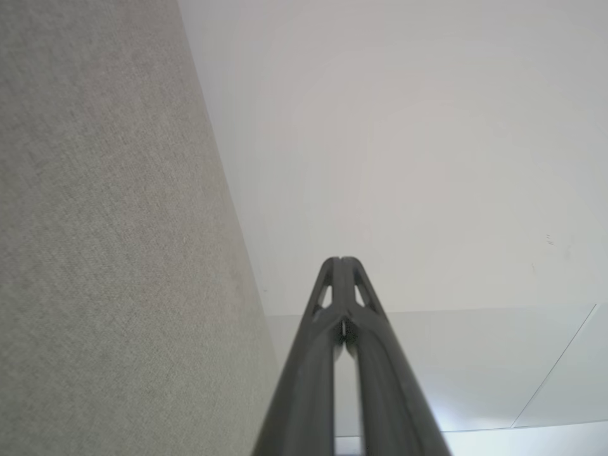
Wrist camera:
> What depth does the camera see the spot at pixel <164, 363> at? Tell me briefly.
Looks like 0.243 m.
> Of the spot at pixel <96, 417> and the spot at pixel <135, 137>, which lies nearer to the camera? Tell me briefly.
The spot at pixel <96, 417>, it seems.
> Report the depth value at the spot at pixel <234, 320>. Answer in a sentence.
It's about 0.378 m away.
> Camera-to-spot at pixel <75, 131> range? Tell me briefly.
0.179 m or so.
